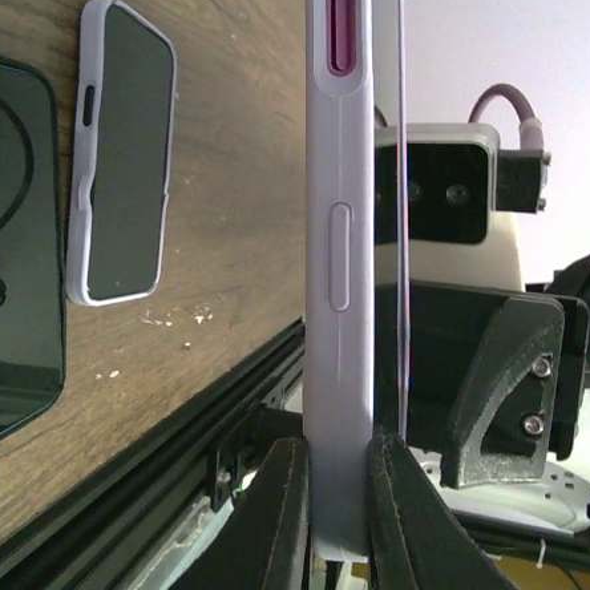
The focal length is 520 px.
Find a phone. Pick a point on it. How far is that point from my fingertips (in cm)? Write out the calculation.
Where the fingertips would meet: at (338, 465), depth ~ 9.5 cm
Phone: at (126, 59), depth ~ 26.5 cm
Forward = object depth - fingertip depth = 26.5 - 9.5 = 17.0 cm
Right of the fingertips ~ -10.8 cm
Down from the fingertips ~ -14.6 cm
Total distance = sqrt(forward**2 + right**2 + down**2) = sqrt(17.0**2 + (-10.8)**2 + (-14.6)**2) = 24.9 cm
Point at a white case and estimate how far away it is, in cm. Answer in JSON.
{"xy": [92, 44], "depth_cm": 24.3}
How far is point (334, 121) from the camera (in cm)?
8.6
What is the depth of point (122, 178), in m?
0.275
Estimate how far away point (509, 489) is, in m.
0.479
